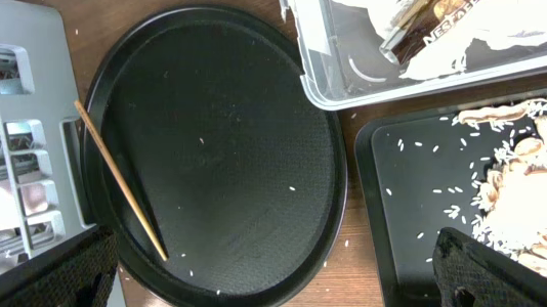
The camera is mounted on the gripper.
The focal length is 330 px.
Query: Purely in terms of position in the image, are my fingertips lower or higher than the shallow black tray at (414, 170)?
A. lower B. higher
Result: A.
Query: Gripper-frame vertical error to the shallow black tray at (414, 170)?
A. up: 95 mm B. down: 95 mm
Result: B.
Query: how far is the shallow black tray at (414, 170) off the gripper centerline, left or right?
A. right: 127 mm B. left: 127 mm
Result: A.
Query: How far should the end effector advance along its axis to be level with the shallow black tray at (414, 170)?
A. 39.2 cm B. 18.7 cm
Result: B.
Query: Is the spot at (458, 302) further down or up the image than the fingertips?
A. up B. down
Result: B.
